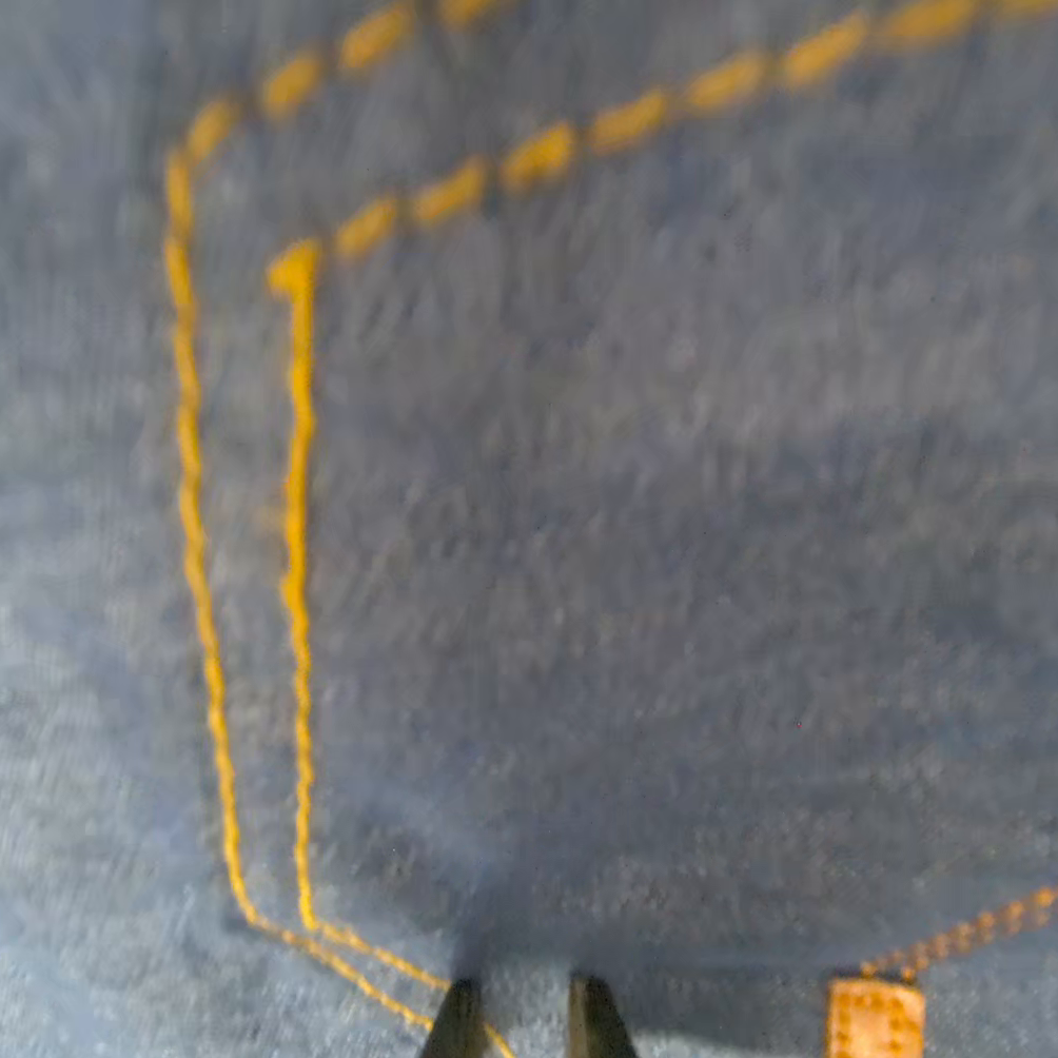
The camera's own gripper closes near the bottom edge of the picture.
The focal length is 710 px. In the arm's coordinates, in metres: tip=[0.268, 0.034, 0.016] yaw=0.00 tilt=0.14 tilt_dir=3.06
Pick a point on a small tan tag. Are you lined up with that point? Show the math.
Small tan tag: pixel (878, 1012)
Going straight down, the gripper lands at: (530, 1012)
Gap right in the image ≈ 0.043 m
Gap up in the image ≈ 0.007 m
Image right, in the arm's axes = (cos(yaw), sin(yaw)) = (cos(0.00), sin(0.00)) = (1.000, 0.000)
Image up, in the arm's axes = (-sin(yaw), cos(yaw)) = (0.000, 1.000)
Move = gap right × image right + gap up × image up = 0.043 × (1.000, 0.000) + 0.007 × (0.000, 1.000) = (0.043, 0.007) m
Target = tip + move = (0.268, 0.034) + (0.043, 0.007) = (0.311, 0.041) m
Distance to move = √(0.043² + 0.007²) = 0.044 m
Lined up (within 0.02 m)? 0.044 ≥ 0.02, so no
